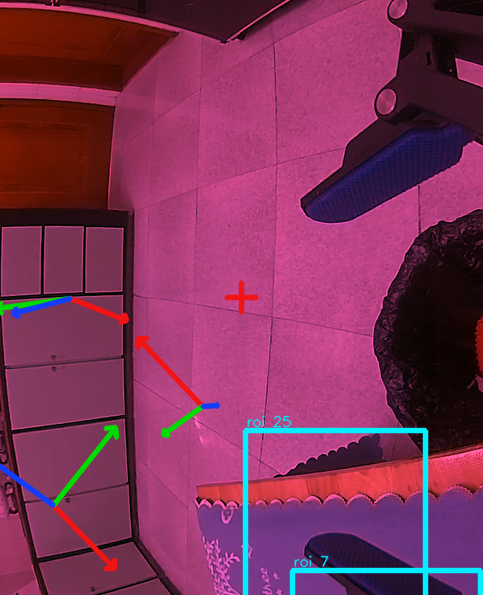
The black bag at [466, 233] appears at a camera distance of 1.5ft.
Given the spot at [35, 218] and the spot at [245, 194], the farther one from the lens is the spot at [35, 218].
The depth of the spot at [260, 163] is 4.1ft.
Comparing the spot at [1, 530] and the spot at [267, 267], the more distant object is the spot at [1, 530].
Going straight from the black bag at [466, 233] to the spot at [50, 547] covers 8.5ft.
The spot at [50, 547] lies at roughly 6.0ft from the camera.
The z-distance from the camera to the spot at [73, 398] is 6.3ft.
